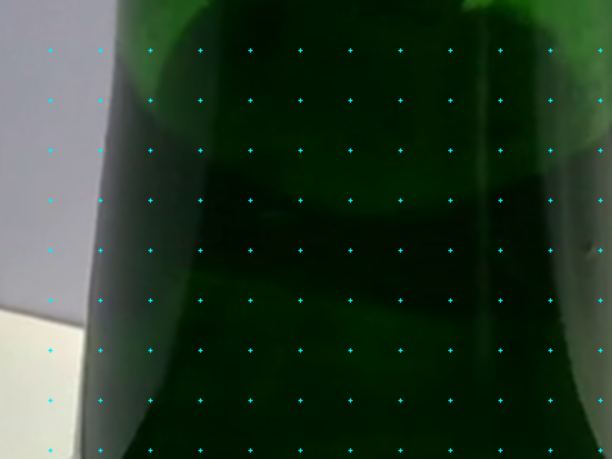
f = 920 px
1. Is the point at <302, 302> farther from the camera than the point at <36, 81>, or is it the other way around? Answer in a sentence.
The point at <36, 81>, it's more distant.
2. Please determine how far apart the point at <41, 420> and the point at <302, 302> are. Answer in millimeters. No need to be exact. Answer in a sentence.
I get 571 millimeters.
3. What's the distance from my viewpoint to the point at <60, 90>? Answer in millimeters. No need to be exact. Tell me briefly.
Somewhere near 508 millimeters.
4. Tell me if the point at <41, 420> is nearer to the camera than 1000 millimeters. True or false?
true
